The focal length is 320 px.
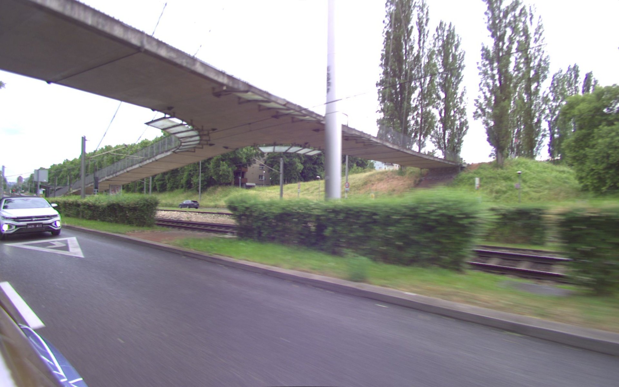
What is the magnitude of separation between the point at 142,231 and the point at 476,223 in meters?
12.1

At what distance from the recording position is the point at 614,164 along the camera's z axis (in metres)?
24.9

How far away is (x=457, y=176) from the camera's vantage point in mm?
39571

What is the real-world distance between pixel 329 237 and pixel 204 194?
61.7 m

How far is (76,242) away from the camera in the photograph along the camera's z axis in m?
10.3

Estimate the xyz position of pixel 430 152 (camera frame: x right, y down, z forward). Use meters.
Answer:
(12.94, -4.04, 33.14)

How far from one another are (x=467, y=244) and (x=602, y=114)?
33763mm

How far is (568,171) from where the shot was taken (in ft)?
124

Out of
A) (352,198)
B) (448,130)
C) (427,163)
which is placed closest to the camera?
(352,198)

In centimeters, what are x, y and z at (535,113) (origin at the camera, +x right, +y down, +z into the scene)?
(3289, -1095, 4584)

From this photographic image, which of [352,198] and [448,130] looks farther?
[448,130]

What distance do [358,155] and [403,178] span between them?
1781 cm

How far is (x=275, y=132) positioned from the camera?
19.1m

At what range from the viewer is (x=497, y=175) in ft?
117

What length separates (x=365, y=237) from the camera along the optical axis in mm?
6998

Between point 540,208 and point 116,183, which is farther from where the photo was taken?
point 116,183

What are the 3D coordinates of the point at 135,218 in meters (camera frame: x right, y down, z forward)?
(-8.12, 1.23, 15.45)

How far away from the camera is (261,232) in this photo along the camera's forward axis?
9.53 m

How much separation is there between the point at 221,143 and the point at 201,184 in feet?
150

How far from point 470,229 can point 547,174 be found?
3821 cm

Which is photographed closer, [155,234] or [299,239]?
[299,239]

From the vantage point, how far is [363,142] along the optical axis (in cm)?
2156

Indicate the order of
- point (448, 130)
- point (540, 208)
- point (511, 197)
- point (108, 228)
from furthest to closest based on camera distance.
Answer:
1. point (448, 130)
2. point (511, 197)
3. point (108, 228)
4. point (540, 208)
